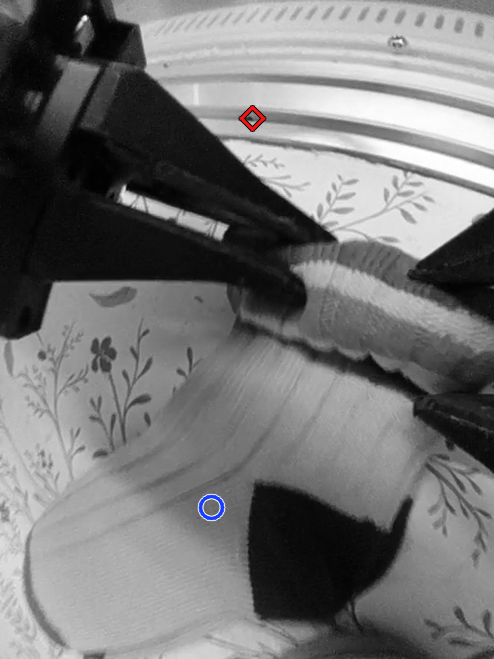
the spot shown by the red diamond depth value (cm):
17
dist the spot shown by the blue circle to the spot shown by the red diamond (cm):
17
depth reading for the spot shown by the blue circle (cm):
12
